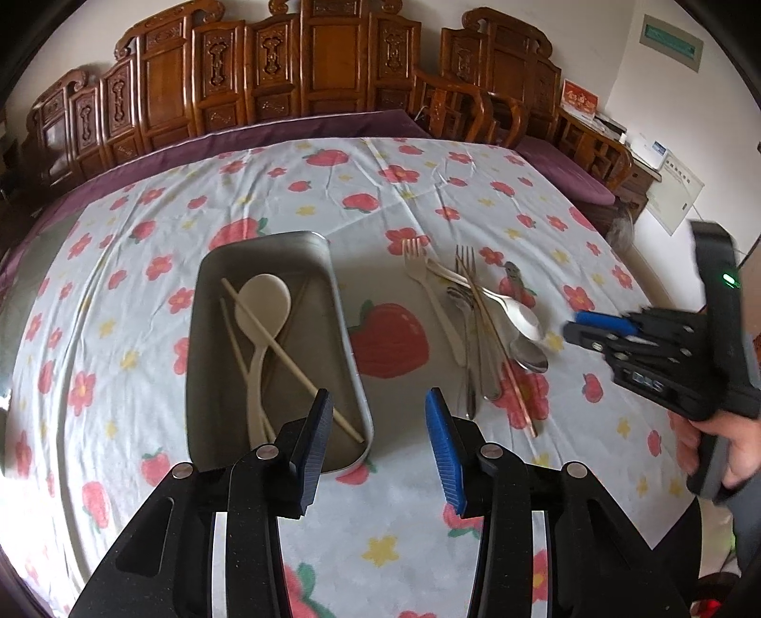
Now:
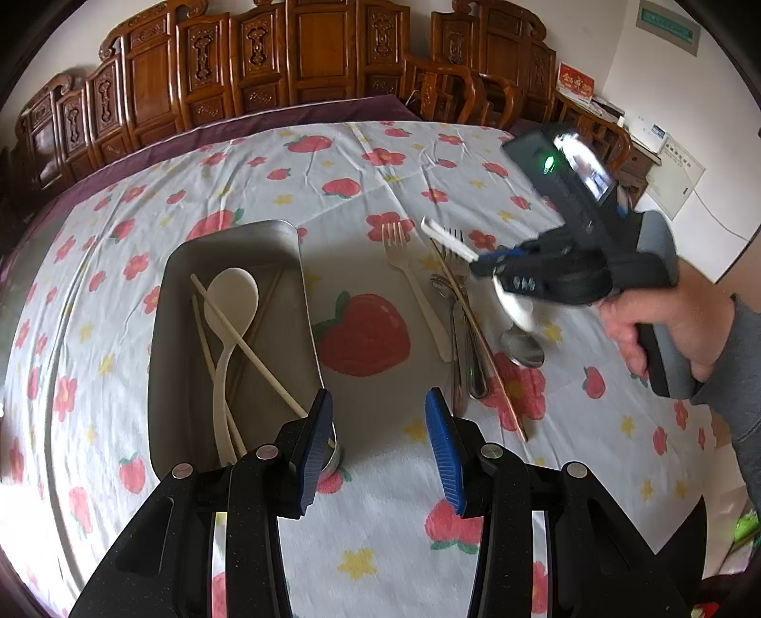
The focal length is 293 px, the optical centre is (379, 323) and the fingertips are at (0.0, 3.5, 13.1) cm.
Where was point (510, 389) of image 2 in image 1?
[518, 392]
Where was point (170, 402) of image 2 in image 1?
[204, 398]
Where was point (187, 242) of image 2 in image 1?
[219, 247]
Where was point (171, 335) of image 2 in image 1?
[203, 335]
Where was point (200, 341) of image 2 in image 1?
[231, 341]
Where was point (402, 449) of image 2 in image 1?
[423, 443]
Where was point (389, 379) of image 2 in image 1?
[411, 380]
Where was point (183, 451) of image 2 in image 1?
[215, 446]
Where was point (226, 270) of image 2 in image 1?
[258, 276]
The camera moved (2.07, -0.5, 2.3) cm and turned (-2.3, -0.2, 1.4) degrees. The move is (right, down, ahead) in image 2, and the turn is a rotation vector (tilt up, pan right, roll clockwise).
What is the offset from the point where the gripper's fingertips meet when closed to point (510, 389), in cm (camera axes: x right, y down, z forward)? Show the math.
Match in image 1: (518, 392)
Lens distortion: too large to triangulate
Estimated depth ≈ 22.5 cm
Right of the camera ≈ 11.0 cm
Down from the camera ≈ 5.6 cm
From the fingertips = (right, down, depth) - fingertips = (11.0, 5.6, 22.5) - (0.0, 3.5, 13.1) = (11.0, 2.1, 9.4) cm
Would the fingertips close on that exact spot? no
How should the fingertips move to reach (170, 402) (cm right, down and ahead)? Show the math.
Match in image 1: (204, 398)
Lens distortion: too large to triangulate
Estimated depth ≈ 16.5 cm
Right of the camera ≈ -15.0 cm
Down from the camera ≈ 5.7 cm
From the fingertips = (right, down, depth) - fingertips = (-15.0, 5.7, 16.5) - (0.0, 3.5, 13.1) = (-15.0, 2.2, 3.4) cm
Would the fingertips close on that exact spot? no
